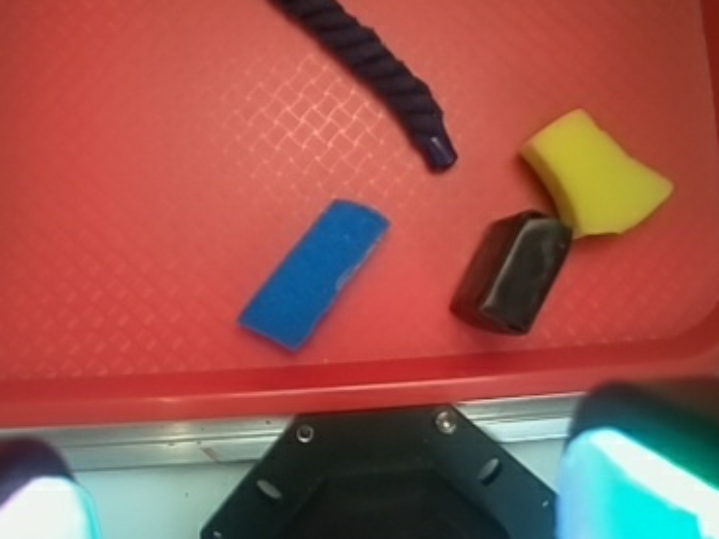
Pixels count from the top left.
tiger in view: No.
